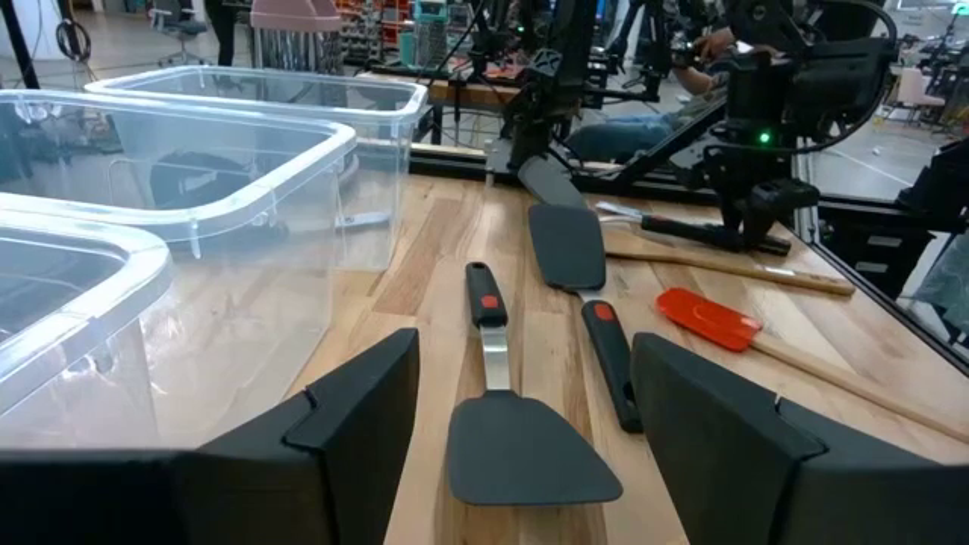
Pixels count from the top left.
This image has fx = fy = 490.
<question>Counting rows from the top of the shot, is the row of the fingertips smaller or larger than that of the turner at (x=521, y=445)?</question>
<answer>Smaller.</answer>
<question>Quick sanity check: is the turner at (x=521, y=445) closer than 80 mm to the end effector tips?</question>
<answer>No.</answer>
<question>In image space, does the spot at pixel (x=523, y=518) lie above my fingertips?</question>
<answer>No.</answer>
